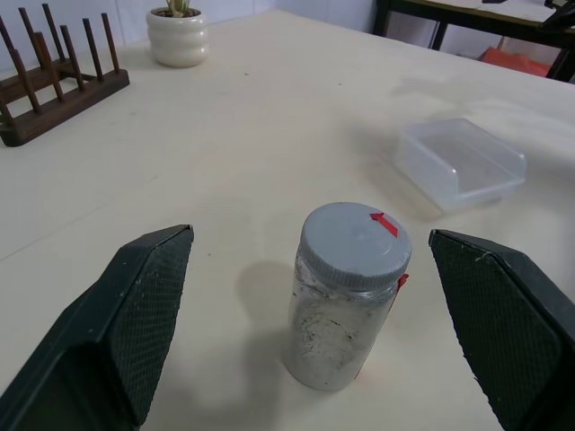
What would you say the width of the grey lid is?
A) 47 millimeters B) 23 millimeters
A

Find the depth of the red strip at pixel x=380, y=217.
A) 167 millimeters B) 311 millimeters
A

